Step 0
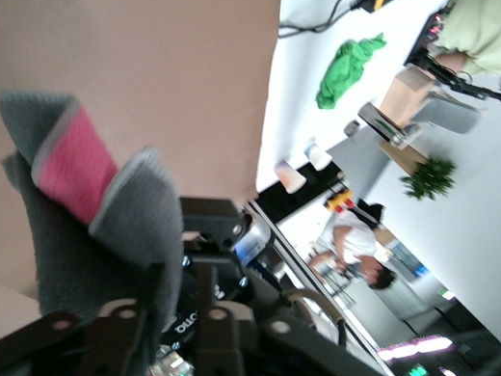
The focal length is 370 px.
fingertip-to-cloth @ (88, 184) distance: 2.6 inches
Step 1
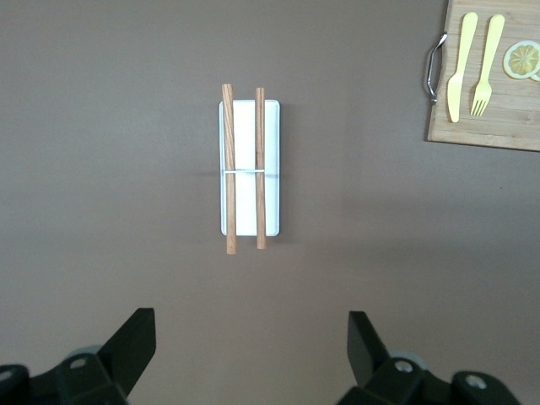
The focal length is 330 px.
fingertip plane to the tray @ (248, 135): 15.5 inches
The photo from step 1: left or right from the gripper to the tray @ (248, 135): left
